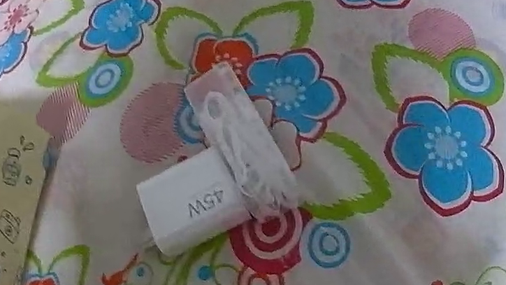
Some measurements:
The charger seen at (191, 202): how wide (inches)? The breadth of the charger seen at (191, 202) is about 2.2 in.
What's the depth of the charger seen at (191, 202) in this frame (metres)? The camera sees the charger seen at (191, 202) at a depth of 0.239 m.
